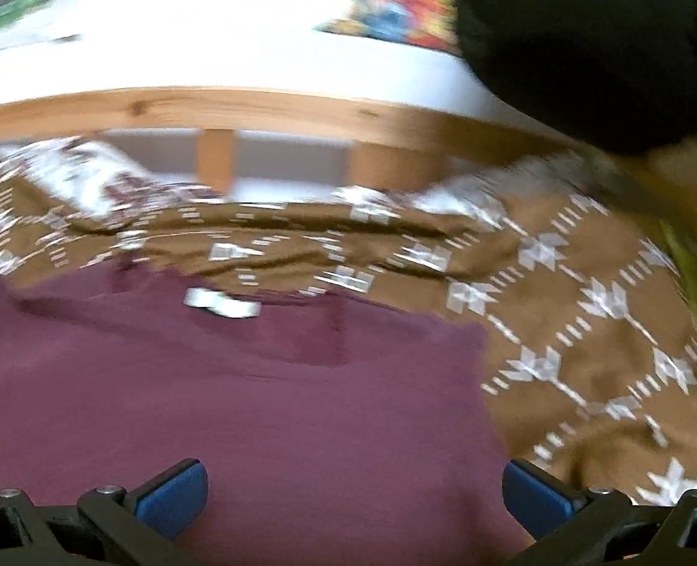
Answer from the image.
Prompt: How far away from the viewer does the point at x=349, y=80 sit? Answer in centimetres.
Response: Roughly 57.6 centimetres from the viewpoint.

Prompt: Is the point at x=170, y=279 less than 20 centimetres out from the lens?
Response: no

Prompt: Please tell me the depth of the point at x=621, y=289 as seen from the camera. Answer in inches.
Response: Close to 11.4 inches.

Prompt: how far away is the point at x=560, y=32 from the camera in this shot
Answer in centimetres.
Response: Approximately 27.1 centimetres.

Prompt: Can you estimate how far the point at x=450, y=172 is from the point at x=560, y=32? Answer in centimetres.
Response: 29.5 centimetres

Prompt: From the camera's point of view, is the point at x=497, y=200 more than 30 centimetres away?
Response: yes

